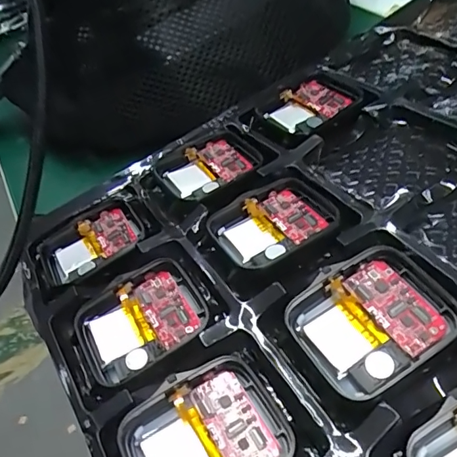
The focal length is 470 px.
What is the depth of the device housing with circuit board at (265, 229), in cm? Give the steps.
Opposite edges: (223, 250), (325, 197)
Physical size ≈ 4.2 cm
Size in the image = √((325 − 223)² + (250 − 197)²) = 115 px
Distance from the camera = focal length × physical size ÷ size in the image = 470 × 4.2 ÷ 115 = 17.2 cm
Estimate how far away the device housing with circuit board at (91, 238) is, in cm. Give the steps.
Opposite edges: (43, 270), (138, 216)
Physical size ≈ 4.4 cm
Size in the image = √((138 − 43)² + (270 − 216)²) = 109 px
Distance from the camera = focal length × physical size ÷ size in the image = 470 × 4.4 ÷ 109 = 19.0 cm
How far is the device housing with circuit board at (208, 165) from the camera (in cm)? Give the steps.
Opposite edges: (165, 187), (251, 145)
Physical size ≈ 4.2 cm
Size in the image = √((251 − 165)² + (187 − 145)²) = 96 px
Distance from the camera = focal length × physical size ÷ size in the image = 470 × 4.2 ÷ 96 = 20.6 cm
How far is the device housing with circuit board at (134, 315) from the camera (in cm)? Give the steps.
Opposite edges: (86, 357), (195, 287)
Physical size ≈ 4.5 cm
Size in the image = √((195 − 86)² + (357 − 287)²) = 130 px
Distance from the camera = focal length × physical size ÷ size in the image = 470 × 4.5 ÷ 130 = 16.3 cm
